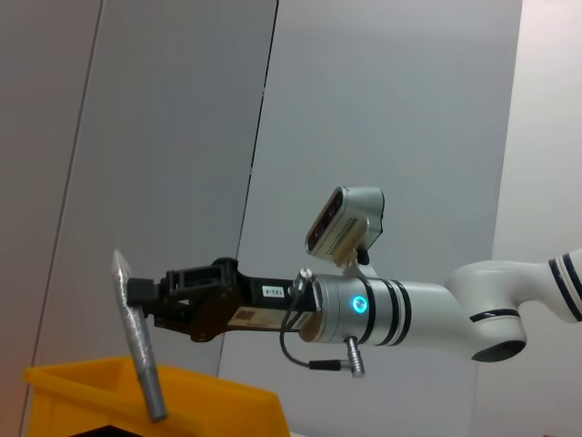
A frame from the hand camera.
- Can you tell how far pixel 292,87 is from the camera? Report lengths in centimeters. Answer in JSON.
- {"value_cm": 96.3}
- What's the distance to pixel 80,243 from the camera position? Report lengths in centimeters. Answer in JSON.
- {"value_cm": 60.1}
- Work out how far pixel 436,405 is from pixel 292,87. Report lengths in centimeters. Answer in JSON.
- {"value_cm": 56.3}
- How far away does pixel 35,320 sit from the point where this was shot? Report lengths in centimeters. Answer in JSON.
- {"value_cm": 55.6}
